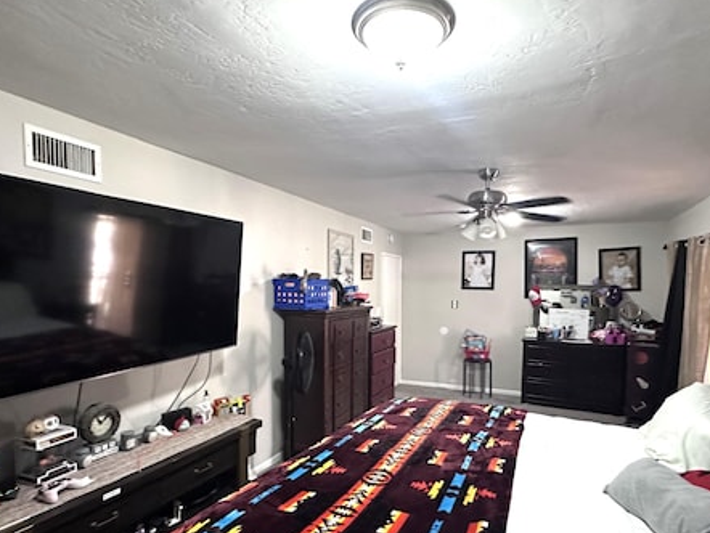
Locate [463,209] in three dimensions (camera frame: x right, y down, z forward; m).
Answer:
(1.13, -0.56, 4.43)

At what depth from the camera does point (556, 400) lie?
16.5ft

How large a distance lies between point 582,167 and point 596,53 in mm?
1575

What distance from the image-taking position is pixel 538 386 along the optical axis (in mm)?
5129

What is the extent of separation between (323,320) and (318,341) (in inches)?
7.3

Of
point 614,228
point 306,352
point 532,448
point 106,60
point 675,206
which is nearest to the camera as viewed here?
point 106,60

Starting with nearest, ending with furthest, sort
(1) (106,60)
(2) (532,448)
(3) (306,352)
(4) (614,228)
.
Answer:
(1) (106,60) → (2) (532,448) → (3) (306,352) → (4) (614,228)

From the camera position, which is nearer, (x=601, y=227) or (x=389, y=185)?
(x=389, y=185)

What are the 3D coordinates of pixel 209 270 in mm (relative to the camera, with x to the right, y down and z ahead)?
(-869, 44, 2621)

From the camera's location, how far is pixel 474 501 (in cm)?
158

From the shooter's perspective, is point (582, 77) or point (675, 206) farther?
point (675, 206)

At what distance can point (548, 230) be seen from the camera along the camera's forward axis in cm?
569

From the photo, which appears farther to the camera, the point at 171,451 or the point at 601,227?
the point at 601,227

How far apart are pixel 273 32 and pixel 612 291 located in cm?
518

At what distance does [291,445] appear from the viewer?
3698 millimetres

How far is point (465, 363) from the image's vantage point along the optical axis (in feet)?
19.7

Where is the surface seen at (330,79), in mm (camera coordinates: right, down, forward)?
(-93, -738, 1812)

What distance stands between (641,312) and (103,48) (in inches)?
232

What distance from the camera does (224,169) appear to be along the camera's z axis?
3.24 meters

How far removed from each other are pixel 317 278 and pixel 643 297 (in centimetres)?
424

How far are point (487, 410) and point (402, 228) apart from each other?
3596mm

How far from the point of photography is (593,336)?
4990 mm

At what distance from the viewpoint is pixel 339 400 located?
3848 mm
